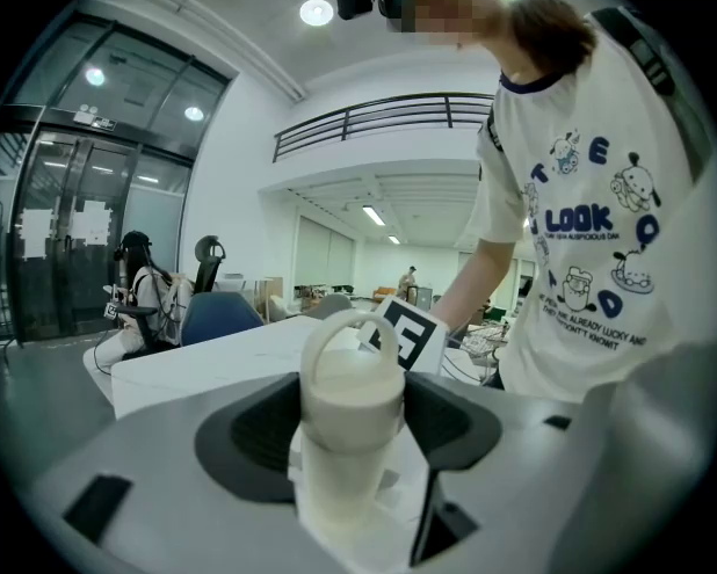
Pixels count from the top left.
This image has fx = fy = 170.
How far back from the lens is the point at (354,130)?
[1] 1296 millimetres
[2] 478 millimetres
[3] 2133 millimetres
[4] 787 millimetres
3

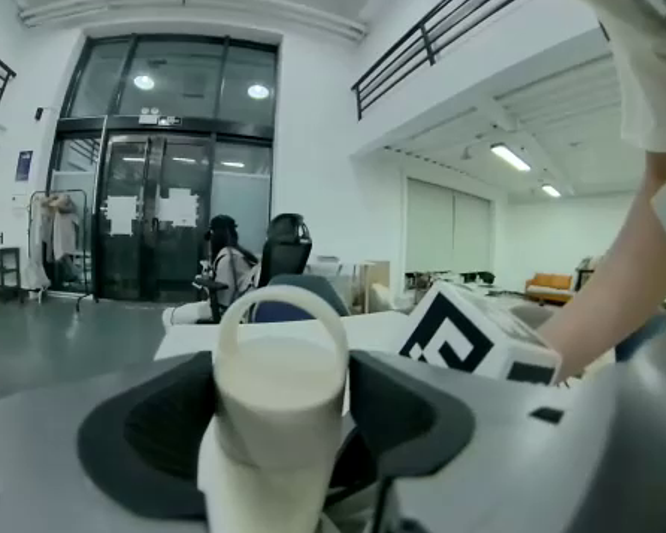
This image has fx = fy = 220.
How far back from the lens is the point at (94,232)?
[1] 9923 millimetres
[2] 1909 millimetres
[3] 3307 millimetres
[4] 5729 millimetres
2

